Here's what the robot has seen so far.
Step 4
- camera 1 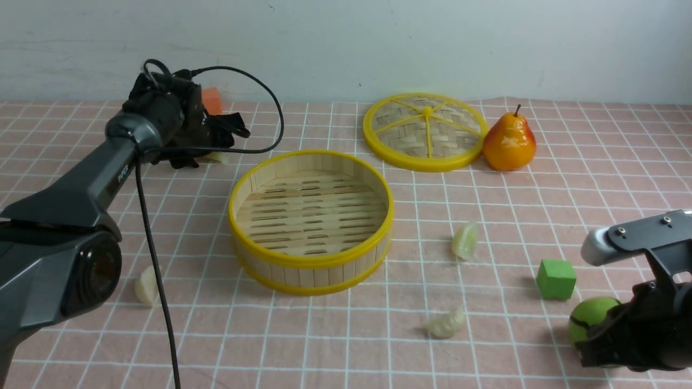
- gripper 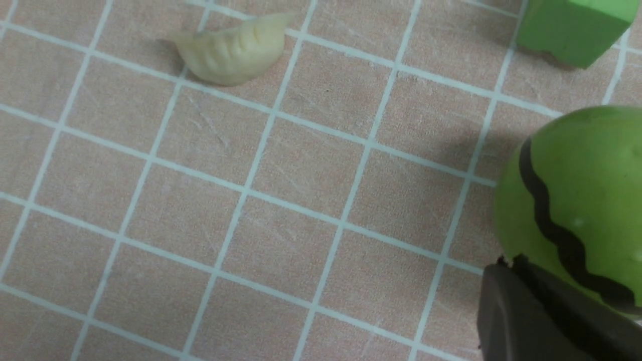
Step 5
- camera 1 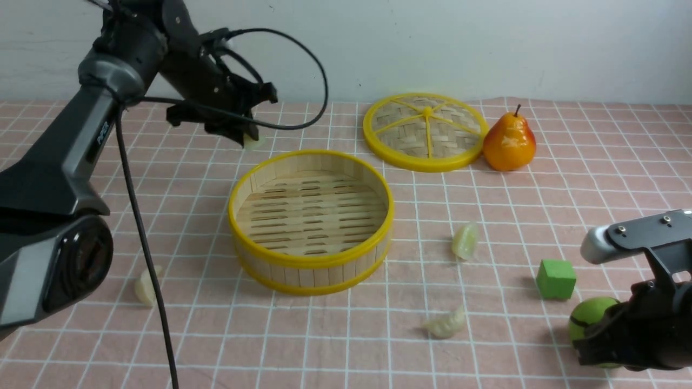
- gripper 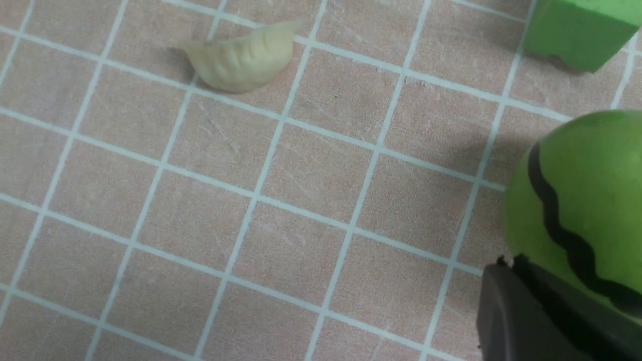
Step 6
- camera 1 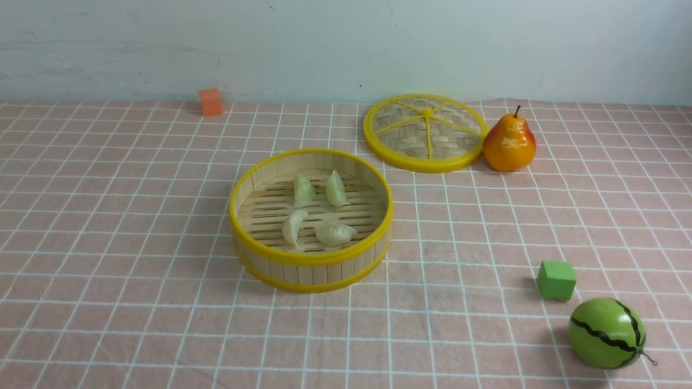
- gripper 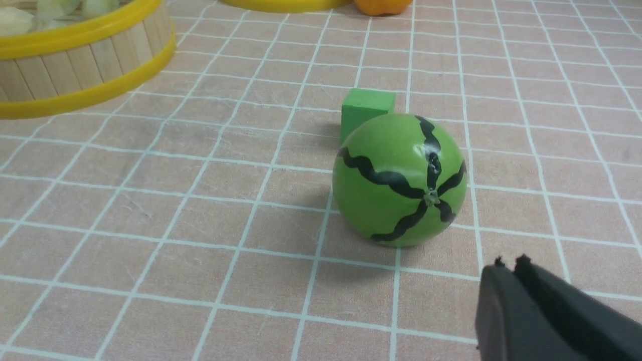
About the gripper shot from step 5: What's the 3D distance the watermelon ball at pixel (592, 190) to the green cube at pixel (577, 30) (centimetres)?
about 8.6 cm
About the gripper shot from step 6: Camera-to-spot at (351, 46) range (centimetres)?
about 47.6 cm
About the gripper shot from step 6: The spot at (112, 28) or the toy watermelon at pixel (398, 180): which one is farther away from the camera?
the spot at (112, 28)
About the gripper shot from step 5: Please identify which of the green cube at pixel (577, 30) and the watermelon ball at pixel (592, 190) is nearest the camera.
the watermelon ball
